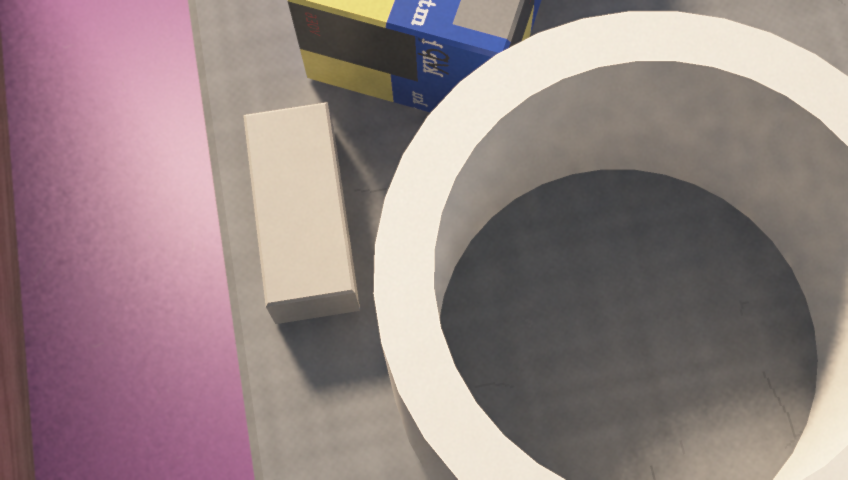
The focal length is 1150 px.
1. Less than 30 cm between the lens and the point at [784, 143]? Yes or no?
Yes.
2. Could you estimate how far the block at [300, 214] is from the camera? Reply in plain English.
Estimated at 22.6 cm.
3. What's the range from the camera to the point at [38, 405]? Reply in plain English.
I'd estimate 109.8 cm.
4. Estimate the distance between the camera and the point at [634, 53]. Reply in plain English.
19.8 cm from the camera.
